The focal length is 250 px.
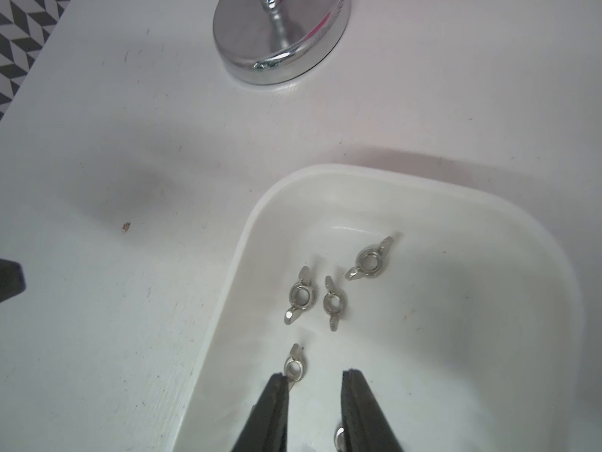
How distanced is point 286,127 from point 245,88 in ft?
0.208

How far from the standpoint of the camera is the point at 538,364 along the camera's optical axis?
13.7cm

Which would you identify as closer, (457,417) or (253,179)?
(457,417)

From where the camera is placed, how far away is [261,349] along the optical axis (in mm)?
179

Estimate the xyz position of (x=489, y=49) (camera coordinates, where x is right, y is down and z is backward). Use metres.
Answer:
(0.138, -0.122, -0.198)

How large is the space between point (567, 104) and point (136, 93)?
15.11 inches

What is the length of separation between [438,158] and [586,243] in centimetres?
8.9

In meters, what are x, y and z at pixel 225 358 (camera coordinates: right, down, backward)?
(-0.052, 0.084, -0.168)

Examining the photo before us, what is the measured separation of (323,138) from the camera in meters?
0.209

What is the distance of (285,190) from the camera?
0.165 m

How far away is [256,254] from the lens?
6.96 inches

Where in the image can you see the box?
[350, 170]

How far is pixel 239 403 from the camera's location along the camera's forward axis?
170 millimetres

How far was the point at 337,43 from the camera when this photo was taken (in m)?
0.232

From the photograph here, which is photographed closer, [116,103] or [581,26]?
[581,26]

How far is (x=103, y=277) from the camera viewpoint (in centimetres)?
22.6

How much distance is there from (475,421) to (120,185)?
33.1 cm

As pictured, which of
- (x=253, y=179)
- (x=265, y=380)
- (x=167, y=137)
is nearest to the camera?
(x=265, y=380)
